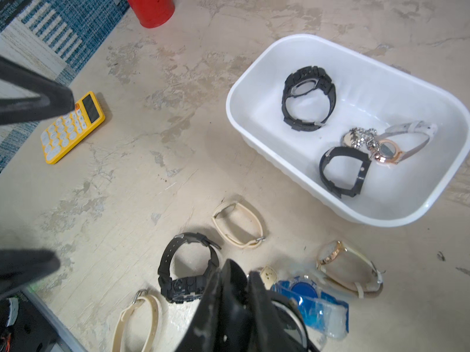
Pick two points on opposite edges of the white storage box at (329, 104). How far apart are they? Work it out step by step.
True span ≈ 25.7 cm
Opposite edges: (262, 53), (442, 191)
Span in the image = √((442 − 262)² + (191 − 53)²) = 227 px
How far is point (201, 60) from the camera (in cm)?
40.0
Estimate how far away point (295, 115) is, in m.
0.312
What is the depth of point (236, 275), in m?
0.090
